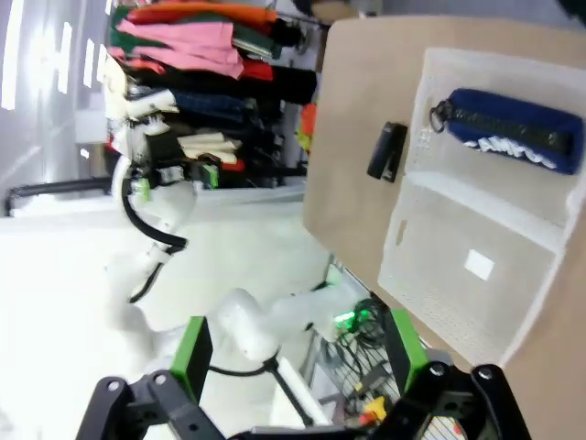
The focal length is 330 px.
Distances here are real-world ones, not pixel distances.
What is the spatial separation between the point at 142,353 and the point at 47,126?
3922mm

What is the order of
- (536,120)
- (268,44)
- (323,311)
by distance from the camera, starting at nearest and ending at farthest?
(536,120) → (323,311) → (268,44)

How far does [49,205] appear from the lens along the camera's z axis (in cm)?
170.6

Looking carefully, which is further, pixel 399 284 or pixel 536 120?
pixel 399 284

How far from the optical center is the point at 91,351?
5.680 ft

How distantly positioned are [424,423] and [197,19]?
1744 mm

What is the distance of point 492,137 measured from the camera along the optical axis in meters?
0.38

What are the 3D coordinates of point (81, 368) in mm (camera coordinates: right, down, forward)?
(-1437, 947, 1740)

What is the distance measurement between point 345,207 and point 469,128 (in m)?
0.42

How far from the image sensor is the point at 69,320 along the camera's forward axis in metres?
1.60

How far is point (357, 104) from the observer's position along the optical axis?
704 mm

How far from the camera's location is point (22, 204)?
1686 millimetres

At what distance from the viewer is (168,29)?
129.7 cm

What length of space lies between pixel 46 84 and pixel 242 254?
11.021 feet

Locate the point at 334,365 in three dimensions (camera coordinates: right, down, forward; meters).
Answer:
(0.133, 0.489, 1.100)

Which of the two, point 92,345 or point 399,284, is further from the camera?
point 92,345

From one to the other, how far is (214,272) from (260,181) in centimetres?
108.0

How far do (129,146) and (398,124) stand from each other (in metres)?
0.49

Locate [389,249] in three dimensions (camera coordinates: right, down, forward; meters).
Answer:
(0.164, 0.041, 0.573)

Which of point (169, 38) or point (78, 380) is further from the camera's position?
point (78, 380)

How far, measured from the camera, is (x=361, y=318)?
3.050 feet

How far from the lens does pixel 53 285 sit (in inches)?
59.09

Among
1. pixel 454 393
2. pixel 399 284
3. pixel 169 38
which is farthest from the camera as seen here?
pixel 169 38
